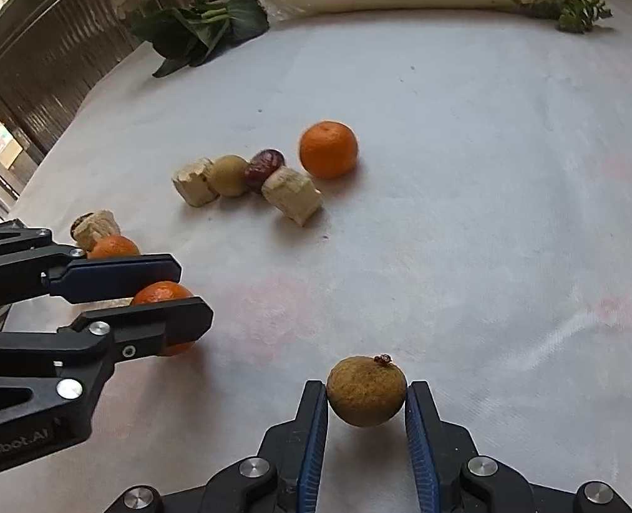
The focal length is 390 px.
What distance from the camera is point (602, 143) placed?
0.165 meters

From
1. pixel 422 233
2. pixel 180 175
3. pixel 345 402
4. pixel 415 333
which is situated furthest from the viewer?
pixel 180 175

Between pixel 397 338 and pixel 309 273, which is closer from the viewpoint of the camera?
pixel 397 338

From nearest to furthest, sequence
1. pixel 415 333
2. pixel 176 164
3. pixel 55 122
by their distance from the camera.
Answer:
1. pixel 415 333
2. pixel 176 164
3. pixel 55 122

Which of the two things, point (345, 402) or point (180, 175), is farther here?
point (180, 175)

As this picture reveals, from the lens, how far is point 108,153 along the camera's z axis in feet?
1.118

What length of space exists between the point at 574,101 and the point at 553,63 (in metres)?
0.051

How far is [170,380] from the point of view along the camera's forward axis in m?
0.167

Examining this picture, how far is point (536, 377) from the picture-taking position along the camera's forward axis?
11.8cm

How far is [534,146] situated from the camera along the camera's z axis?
177 mm

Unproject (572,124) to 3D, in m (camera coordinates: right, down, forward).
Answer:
(0.146, -0.082, 0.179)

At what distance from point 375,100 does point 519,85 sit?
3.82 inches

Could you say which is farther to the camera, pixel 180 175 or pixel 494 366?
pixel 180 175

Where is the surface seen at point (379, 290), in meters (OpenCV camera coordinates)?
(0.027, 0.014, 0.159)

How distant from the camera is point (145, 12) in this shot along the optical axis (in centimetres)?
58.1

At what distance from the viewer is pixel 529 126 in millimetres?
186

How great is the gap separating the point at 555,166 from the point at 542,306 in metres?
0.082

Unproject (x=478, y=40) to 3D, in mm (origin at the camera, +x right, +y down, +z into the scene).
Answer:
(124, -179, 255)

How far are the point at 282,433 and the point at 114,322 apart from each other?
2.83 inches

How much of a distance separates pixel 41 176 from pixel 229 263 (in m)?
0.400

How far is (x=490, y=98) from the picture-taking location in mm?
209

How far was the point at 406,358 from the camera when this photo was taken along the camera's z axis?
0.139 meters

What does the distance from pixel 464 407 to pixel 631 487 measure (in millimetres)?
73
